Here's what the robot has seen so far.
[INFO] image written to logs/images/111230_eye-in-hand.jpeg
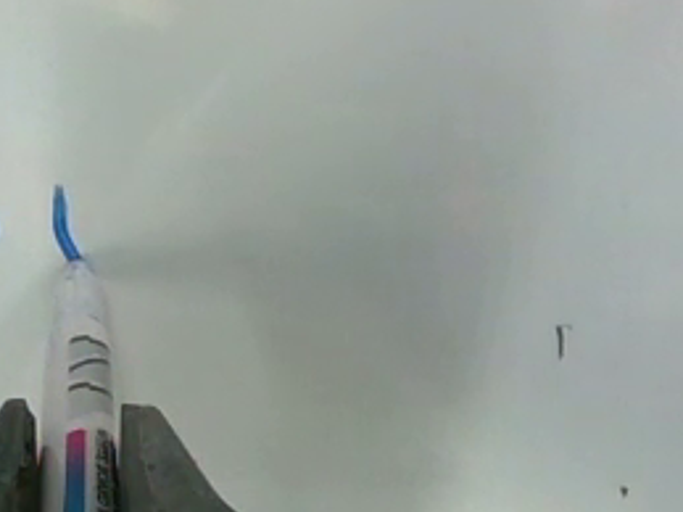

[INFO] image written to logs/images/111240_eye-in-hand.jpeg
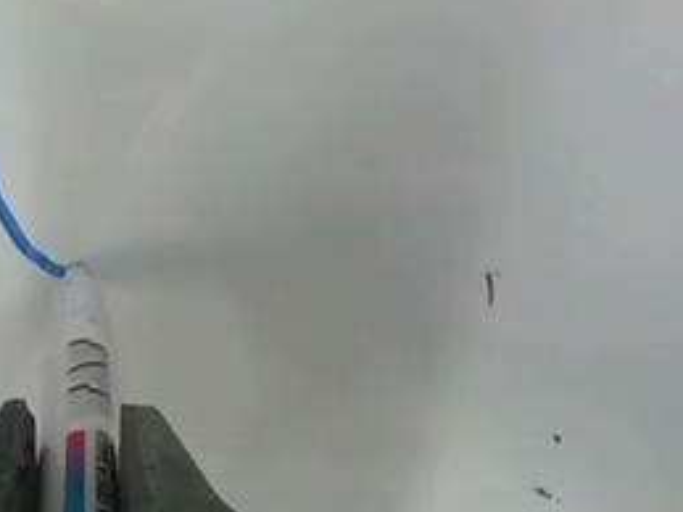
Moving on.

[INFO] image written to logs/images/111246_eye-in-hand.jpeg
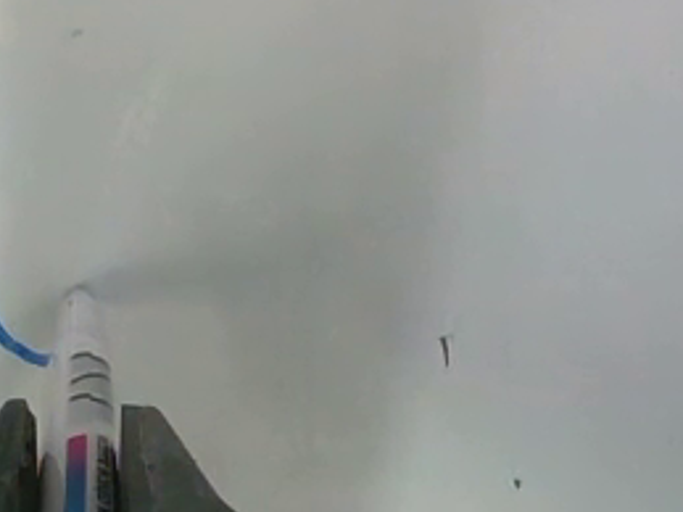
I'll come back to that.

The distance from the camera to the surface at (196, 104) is 19.1 centimetres.
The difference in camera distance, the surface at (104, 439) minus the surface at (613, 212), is -6.8 centimetres.
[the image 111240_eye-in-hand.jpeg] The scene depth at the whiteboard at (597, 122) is 19.6 centimetres.
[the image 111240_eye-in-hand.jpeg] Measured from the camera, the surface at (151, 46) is 18.6 centimetres away.
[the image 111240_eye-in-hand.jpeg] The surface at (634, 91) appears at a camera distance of 19.4 centimetres.
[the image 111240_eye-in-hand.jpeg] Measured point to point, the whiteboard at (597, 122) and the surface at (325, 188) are 4.4 centimetres apart.
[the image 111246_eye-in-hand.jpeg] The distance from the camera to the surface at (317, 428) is 22.5 centimetres.
